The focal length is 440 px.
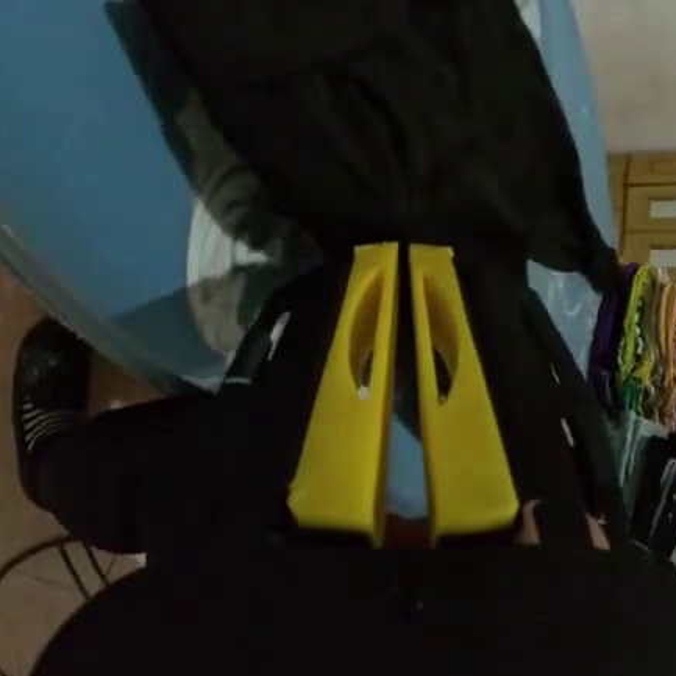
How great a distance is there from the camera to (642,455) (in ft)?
3.63

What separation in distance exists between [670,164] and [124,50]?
4.07 metres

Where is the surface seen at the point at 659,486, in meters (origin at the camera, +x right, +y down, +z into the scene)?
(0.897, 0.469, 1.025)

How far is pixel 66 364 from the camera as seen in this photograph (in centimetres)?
82.2

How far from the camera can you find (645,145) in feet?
9.79

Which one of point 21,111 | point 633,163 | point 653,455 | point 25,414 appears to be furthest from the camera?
point 633,163

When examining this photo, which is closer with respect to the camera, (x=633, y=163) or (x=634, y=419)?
(x=634, y=419)

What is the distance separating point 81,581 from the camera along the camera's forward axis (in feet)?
2.87

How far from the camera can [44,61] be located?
7.50 inches

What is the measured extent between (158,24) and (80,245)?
143 mm

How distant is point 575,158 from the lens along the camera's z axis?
77.6cm

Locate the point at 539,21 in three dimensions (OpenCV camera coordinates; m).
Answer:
(0.423, -0.678, 0.720)

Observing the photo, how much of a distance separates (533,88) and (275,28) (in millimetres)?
566

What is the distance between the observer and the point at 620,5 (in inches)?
79.24

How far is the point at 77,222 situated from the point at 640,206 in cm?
374.6

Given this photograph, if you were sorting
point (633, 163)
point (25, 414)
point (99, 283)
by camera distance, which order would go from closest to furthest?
point (99, 283) < point (25, 414) < point (633, 163)

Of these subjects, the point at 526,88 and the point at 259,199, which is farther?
the point at 526,88

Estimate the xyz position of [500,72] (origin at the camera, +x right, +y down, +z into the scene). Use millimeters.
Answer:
(234, -388, 540)

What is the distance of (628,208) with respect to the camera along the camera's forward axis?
2898mm

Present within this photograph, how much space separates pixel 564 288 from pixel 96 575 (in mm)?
1329

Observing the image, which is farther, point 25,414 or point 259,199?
point 25,414

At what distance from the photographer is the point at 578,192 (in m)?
0.84

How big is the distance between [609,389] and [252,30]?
1439mm
